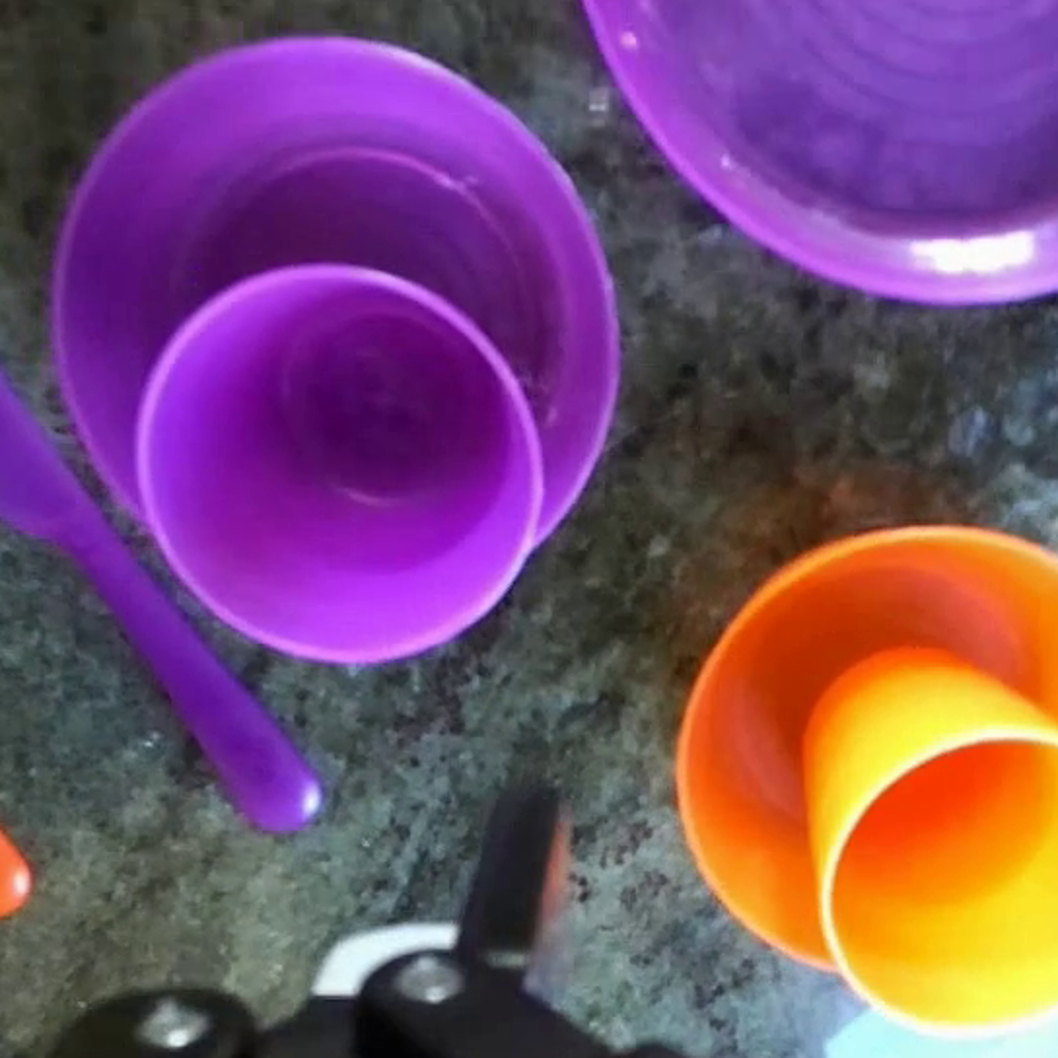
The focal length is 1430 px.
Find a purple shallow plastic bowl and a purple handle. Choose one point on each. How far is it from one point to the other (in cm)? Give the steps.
Purple shallow plastic bowl: at (955, 142), depth ≈ 34.5 cm
Purple handle: at (265, 775), depth ≈ 38.0 cm
Difference in the image plane ≈ 23.5 cm
Depth difference = 38.0 - 34.5 = 3.5 cm
Distance = √(difference in the image plane² + depth difference²) = √(23.5² + 3.5²) = 23.8 cm
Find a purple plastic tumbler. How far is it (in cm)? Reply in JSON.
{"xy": [343, 483], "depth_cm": 35.4}
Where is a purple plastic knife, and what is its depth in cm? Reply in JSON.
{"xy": [14, 469], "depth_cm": 35.3}
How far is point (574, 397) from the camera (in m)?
0.338
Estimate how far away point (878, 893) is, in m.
0.391
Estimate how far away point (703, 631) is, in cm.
38.5
